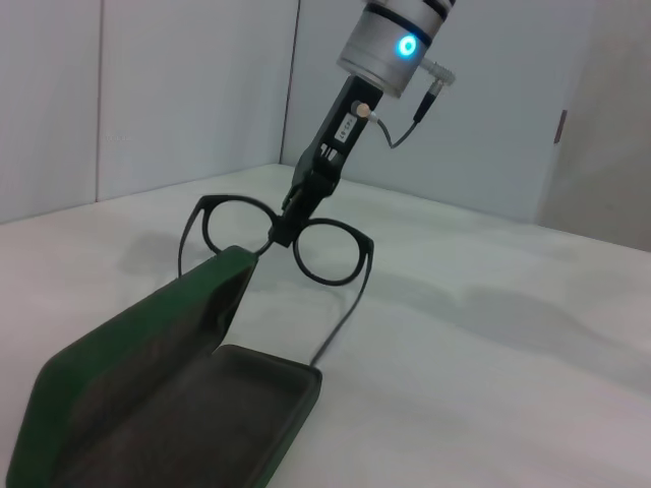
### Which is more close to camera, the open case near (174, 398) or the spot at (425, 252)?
the open case near (174, 398)

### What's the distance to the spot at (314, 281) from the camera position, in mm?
524 mm

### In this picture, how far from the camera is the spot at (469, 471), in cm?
31.3 cm

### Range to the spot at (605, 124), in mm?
1158 mm

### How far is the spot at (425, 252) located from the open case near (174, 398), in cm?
38.5 cm

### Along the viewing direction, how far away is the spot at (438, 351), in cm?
43.4 cm

